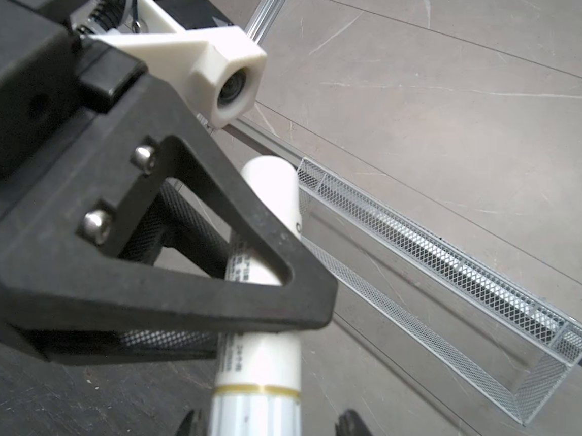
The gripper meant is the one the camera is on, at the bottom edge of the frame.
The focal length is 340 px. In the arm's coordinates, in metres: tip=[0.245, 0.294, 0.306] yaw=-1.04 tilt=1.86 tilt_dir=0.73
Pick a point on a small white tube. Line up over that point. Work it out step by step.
Small white tube: at (256, 388)
Spot straight below the gripper: (270, 424)
Error right in the picture ≈ -0.011 m
Error up in the picture ≈ -0.004 m
Picture right, in the arm's axes = (cos(yaw), sin(yaw)) = (cos(-1.04), sin(-1.04)) = (0.506, -0.862)
Picture up, in the arm's axes = (-sin(yaw), cos(yaw)) = (0.862, 0.506)
Move = error right · picture right + error up · picture up = -0.011 · (0.506, -0.862) + (-0.004) · (0.862, 0.506) = (-0.009, 0.007) m
New position = tip + move = (0.245, 0.294) + (-0.009, 0.007) = (0.236, 0.301) m
Distance to move = √((-0.009)² + 0.007²) = 0.011 m
Lined up to begin with (within 0.02 m)? 0.011 < 0.02, so yes
